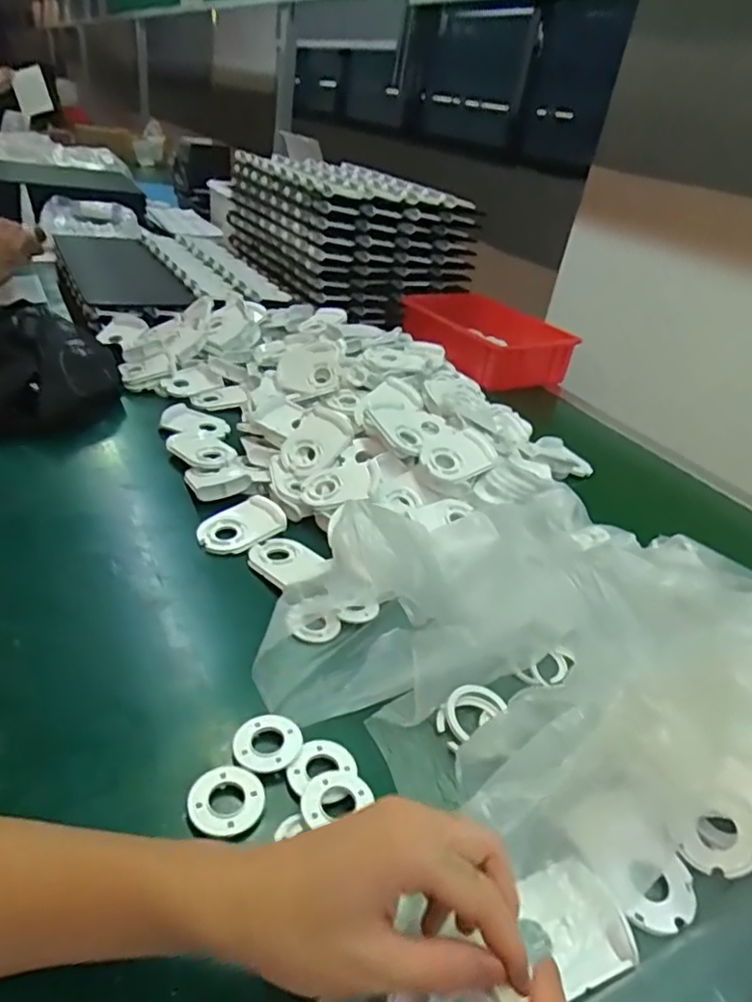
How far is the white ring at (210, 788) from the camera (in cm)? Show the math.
Opposite edges: (186, 801), (265, 801)
True size ≈ 4.8 cm
Apparent size = 265 - 186 = 79 px
Focal length ≈ 630 px
Distance = focal length * true size / apparent size = 630 * 4.8 / 79 = 38.3 cm
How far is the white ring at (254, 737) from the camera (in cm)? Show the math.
Opposite edges: (232, 744), (302, 744)
True size ≈ 4.7 cm
Apparent size = 302 - 232 = 70 px
Distance = focal length * true size / apparent size = 630 * 4.7 / 70 = 42.3 cm
